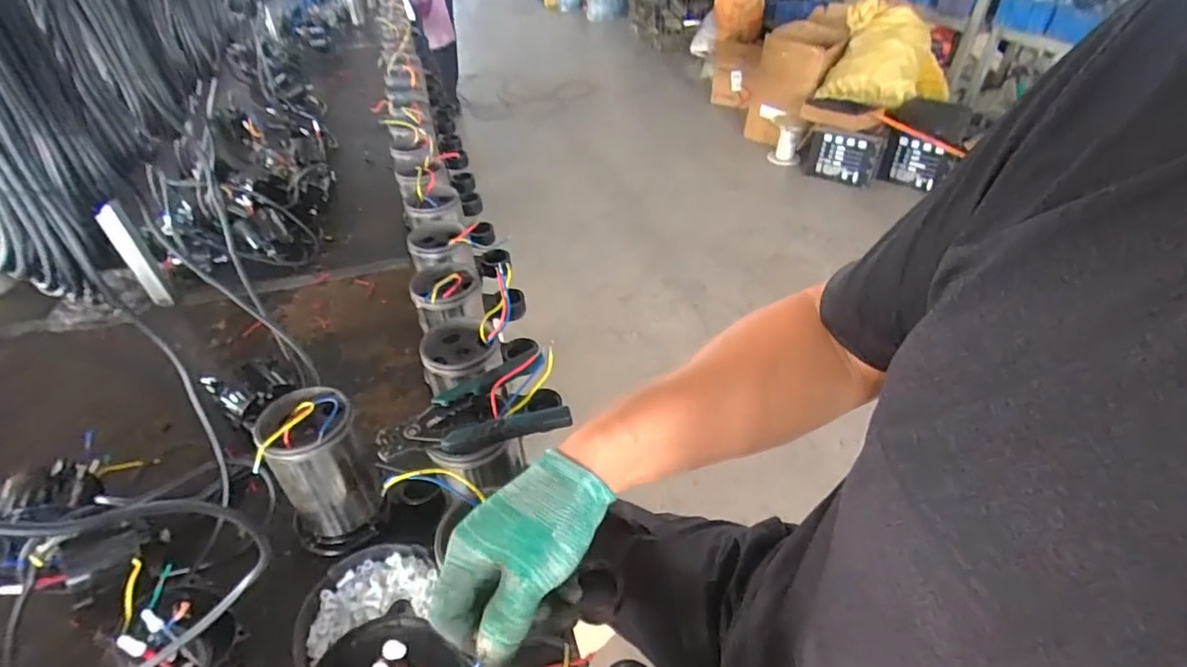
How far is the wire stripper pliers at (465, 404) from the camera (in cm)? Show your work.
Edges: (377, 457), (567, 406)
Actual size across the view ≈ 19.7 cm
Apparent size = √((567 − 377)² + (457 − 406)²) = 197 px
Focal length ≈ 540 px
Depth = focal length × actual size / apparent size = 540 × 19.7 / 197 = 54.0 cm
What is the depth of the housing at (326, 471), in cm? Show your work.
Edges: (290, 392), (351, 548)
Actual size across the view ≈ 18.8 cm
Apparent size = √((351 − 290)² + (548 − 392)²) = 168 px
Depth = focal length × actual size / apparent size = 540 × 18.8 / 168 = 60.4 cm
